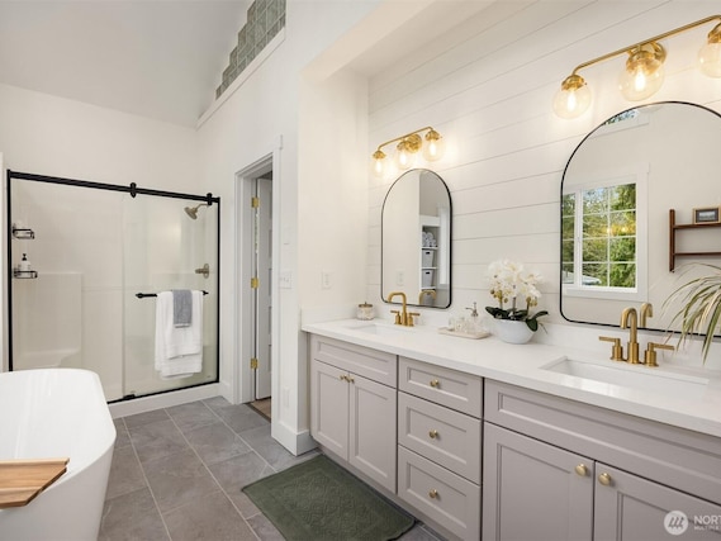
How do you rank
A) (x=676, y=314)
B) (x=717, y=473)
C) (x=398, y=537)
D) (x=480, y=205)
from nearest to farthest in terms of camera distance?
(x=717, y=473)
(x=676, y=314)
(x=398, y=537)
(x=480, y=205)

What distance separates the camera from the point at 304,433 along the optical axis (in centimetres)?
248

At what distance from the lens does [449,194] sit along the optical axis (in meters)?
2.25

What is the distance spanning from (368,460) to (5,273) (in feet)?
9.53

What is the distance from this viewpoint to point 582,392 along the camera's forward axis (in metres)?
1.12

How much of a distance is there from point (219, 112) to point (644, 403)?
3966 millimetres

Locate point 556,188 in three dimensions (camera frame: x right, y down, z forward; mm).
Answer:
(968, -404, 1748)

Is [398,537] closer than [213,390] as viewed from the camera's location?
Yes

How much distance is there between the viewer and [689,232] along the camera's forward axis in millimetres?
1350

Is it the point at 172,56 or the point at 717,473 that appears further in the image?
the point at 172,56

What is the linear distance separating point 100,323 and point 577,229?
383 cm

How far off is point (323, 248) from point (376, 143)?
3.04ft

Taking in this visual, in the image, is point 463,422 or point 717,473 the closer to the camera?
point 717,473

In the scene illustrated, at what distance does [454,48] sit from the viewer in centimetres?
222

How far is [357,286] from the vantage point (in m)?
2.79

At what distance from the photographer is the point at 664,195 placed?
4.61 ft

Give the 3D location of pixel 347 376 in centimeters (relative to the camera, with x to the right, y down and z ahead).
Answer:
(-7, 62, 212)

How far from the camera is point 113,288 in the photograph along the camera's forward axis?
349 cm

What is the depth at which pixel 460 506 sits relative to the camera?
1.51 meters

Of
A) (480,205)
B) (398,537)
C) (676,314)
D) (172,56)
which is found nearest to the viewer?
(676,314)

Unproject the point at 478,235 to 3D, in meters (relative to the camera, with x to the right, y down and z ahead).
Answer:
(0.69, -0.20, 2.08)

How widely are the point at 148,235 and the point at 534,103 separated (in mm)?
3240

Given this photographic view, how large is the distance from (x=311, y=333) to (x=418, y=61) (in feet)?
6.49
